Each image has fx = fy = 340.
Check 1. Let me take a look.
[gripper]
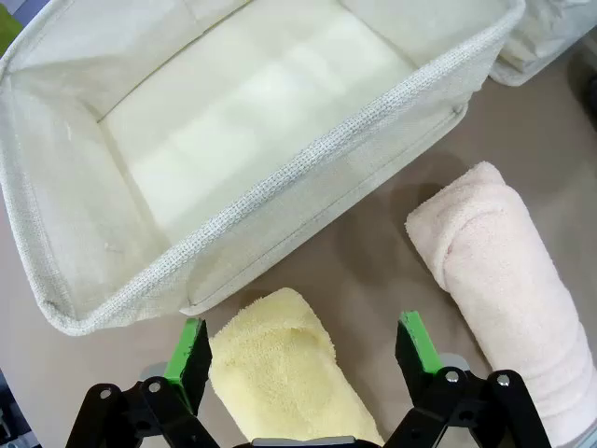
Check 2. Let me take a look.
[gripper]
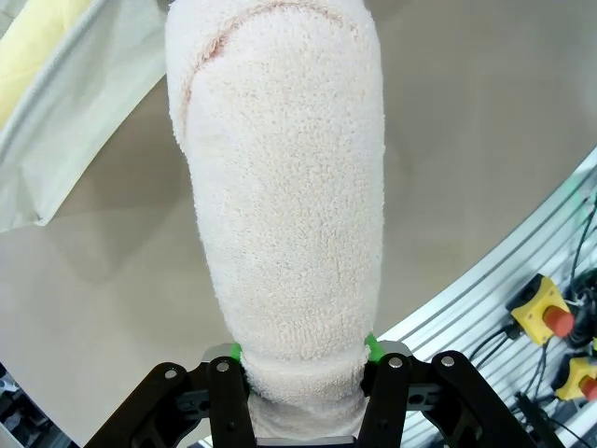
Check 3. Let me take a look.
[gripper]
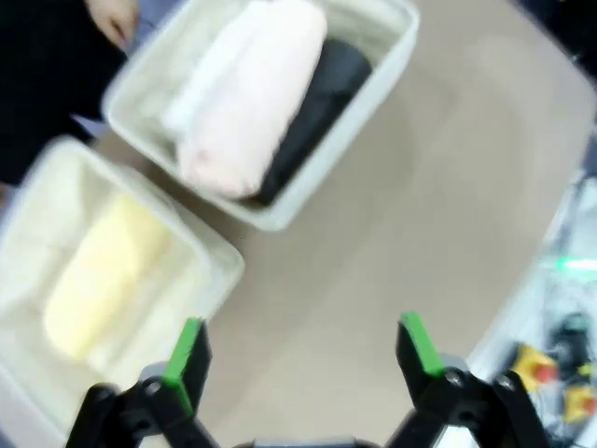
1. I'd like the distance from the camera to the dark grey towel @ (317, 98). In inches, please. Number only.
13.1
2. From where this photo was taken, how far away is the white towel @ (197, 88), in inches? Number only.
12.9
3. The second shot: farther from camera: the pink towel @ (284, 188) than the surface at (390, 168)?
No
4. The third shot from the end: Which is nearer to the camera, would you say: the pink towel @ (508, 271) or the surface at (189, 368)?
surface at (189, 368)
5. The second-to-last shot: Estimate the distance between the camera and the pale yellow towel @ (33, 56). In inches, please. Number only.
10.0
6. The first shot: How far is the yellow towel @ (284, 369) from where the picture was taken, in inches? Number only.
6.8
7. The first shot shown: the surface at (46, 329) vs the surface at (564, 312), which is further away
surface at (46, 329)
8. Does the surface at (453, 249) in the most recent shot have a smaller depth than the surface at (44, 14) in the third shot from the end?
No
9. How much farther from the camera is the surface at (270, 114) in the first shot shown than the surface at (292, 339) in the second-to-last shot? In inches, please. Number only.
6.0
